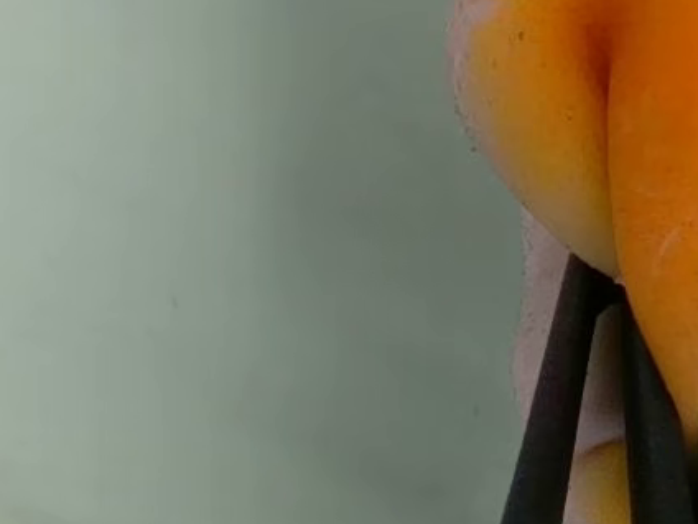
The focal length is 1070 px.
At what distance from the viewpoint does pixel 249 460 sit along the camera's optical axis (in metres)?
0.186

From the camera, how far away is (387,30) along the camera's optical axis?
168mm

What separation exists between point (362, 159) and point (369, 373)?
35mm

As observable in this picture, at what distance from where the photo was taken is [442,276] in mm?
173

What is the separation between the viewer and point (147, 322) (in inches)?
7.31

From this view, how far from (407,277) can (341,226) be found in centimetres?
1.3

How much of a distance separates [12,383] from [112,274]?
2.6 cm

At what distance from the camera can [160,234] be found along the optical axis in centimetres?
18.3

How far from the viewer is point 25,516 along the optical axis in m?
0.197

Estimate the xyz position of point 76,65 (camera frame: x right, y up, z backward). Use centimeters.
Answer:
(-4.2, 3.1, -18.1)

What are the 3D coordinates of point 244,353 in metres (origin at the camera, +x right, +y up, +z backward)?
(-0.016, -0.015, -0.183)

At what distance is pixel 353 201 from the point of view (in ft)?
0.572

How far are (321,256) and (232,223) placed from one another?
0.015 m

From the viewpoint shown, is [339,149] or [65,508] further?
[65,508]

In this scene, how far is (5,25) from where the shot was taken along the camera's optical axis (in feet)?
0.598
